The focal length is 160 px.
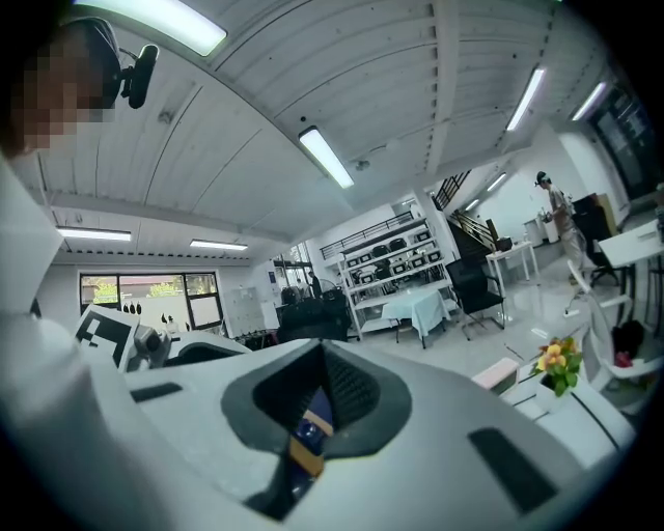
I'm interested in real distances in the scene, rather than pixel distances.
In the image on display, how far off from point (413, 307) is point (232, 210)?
3071 mm

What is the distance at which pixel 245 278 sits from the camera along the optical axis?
4273 mm

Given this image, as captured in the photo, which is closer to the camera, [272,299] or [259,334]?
[259,334]

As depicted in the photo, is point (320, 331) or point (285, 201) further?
point (285, 201)

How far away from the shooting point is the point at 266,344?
67.53 inches

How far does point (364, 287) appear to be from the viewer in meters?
2.98

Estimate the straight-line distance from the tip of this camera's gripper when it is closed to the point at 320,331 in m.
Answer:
0.98

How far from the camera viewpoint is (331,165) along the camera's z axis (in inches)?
64.95

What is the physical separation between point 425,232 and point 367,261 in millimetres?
1241

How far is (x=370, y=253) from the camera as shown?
298.5 cm

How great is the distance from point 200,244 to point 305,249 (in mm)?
3247

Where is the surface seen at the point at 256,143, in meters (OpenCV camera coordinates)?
(-0.731, -1.341, 1.395)

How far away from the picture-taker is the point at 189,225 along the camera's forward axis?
201.9 cm

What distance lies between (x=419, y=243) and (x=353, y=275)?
150.4 cm

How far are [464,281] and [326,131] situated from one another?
251.4cm

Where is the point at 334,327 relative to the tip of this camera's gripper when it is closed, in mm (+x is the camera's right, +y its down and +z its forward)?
(82, 362, 898)

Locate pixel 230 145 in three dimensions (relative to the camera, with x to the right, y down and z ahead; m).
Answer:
(-0.988, -1.281, 1.290)

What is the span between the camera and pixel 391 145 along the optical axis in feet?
5.60

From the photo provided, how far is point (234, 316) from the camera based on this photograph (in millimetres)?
3689

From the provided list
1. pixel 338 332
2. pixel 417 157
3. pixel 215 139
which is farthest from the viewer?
pixel 417 157

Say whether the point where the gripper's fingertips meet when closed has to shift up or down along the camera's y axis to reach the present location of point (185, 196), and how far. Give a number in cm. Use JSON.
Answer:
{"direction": "up", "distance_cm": 100.4}

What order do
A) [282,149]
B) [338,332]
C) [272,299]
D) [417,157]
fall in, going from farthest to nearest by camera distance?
1. [272,299]
2. [417,157]
3. [282,149]
4. [338,332]

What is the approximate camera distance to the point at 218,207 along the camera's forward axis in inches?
85.07

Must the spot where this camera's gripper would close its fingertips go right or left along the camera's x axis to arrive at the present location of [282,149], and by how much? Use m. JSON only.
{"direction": "left", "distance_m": 0.475}

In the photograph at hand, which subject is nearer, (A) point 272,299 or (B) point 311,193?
(B) point 311,193

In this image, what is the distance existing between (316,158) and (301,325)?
1631 millimetres

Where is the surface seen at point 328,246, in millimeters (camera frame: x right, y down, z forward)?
(159, -604, 4966)
